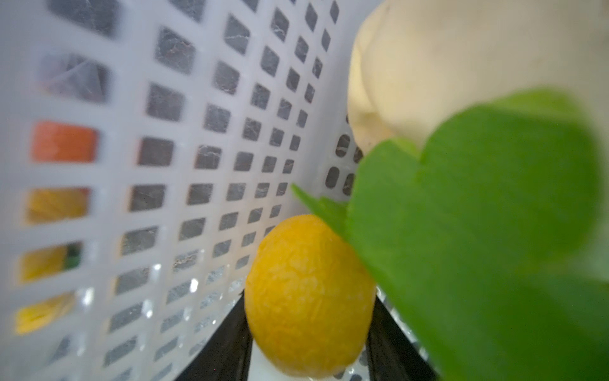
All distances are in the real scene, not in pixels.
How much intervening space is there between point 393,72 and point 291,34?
3.8 centimetres

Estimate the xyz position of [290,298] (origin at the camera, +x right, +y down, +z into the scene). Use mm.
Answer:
(-5, 31, 63)

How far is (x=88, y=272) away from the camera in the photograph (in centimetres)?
4.4

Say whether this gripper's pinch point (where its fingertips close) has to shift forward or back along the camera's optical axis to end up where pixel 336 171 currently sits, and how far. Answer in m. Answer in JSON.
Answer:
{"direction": "forward", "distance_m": 0.019}

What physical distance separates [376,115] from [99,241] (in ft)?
0.225

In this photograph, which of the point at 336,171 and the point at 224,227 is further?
the point at 336,171

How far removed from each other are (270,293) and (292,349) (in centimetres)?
1.6

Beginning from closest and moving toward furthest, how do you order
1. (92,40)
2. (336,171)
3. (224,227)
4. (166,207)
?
(92,40) → (166,207) → (224,227) → (336,171)

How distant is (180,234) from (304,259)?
0.036 metres

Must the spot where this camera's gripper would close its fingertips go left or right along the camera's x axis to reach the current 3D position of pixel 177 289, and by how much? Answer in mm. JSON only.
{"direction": "left", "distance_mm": 40}

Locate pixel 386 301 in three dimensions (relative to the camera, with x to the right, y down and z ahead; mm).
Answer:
(40, 56, 108)

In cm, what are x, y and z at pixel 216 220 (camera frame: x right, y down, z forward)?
(-3.0, 1.1, 7.0)

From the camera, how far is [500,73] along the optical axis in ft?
0.118

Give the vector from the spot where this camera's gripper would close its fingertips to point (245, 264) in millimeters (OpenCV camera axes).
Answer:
(-27, -17, 1)

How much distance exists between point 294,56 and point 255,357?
5.80 inches

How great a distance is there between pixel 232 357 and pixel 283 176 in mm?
63

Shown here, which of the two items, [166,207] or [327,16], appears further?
[327,16]

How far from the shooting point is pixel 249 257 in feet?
0.315

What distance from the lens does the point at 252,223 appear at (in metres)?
0.088

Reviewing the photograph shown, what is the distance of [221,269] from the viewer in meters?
0.082

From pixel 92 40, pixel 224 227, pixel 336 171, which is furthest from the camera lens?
pixel 336 171

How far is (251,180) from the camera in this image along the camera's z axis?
0.259 feet

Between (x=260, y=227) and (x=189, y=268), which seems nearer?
(x=189, y=268)

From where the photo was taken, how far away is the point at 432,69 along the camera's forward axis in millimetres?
41

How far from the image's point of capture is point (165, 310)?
0.066 m

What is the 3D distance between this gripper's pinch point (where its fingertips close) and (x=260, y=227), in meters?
0.038

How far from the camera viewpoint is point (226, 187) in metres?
0.069
